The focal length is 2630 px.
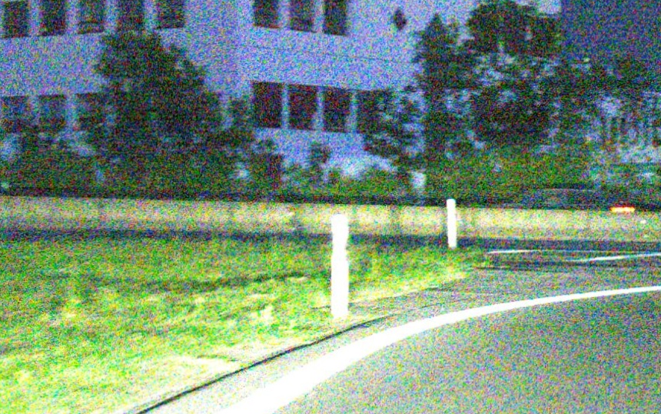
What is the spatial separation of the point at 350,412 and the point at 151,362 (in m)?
3.32

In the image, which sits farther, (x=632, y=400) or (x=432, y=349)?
(x=432, y=349)

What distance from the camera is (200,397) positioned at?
17849 millimetres

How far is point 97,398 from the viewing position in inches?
669

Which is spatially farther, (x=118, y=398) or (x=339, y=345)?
(x=339, y=345)

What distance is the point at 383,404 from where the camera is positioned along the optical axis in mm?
17331

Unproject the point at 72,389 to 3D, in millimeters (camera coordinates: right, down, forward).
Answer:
(-1677, 1179, 17270)

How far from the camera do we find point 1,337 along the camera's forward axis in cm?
2236

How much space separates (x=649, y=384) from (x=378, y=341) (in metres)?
3.65

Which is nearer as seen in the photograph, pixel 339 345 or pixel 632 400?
pixel 632 400

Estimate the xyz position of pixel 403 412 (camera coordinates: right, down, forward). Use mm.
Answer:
(470, 1304, 16849)

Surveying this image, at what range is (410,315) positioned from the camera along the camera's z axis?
88.6 ft

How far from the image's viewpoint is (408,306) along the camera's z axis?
28740 mm

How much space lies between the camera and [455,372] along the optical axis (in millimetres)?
20337

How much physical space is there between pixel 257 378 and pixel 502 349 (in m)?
4.37

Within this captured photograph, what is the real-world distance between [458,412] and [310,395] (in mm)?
1203

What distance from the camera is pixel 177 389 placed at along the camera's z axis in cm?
1833

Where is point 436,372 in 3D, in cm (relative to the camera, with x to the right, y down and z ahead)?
(82, 126, 2023)

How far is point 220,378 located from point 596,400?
2.77 metres

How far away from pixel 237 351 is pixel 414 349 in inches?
67.4

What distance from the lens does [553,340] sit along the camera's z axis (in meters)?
24.3
